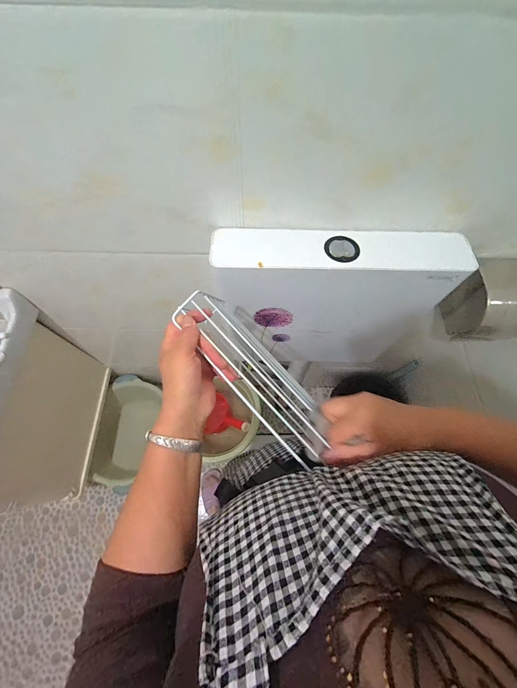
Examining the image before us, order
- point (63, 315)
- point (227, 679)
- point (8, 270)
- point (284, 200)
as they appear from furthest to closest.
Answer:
point (63, 315), point (8, 270), point (284, 200), point (227, 679)

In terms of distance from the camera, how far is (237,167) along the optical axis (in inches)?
14.20

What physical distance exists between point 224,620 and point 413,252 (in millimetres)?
498

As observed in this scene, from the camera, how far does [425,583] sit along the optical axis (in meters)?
0.165

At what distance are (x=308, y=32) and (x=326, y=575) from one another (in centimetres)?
44.4

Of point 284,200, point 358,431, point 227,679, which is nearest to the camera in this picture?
point 227,679

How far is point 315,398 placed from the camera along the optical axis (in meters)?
1.247

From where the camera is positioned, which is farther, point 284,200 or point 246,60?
point 284,200

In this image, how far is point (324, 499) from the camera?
0.206 metres

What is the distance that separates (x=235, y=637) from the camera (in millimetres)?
154

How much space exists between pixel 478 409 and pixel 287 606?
2.708 ft

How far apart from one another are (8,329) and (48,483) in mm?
479

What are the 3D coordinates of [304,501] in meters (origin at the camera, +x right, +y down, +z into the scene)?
(0.039, 0.132, 0.231)

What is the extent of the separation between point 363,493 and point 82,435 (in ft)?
3.163

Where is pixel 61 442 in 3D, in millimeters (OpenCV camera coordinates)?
(-600, 302, 843)

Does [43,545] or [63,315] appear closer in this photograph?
[63,315]

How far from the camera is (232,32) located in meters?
0.254

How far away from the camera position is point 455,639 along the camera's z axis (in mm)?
142

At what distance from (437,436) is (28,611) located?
1.413 metres

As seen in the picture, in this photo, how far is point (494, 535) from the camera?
0.180 meters

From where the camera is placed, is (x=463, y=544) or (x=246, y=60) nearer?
(x=463, y=544)

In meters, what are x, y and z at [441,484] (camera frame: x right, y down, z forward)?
(0.145, 0.111, 0.218)

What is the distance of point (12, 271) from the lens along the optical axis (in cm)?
57.4
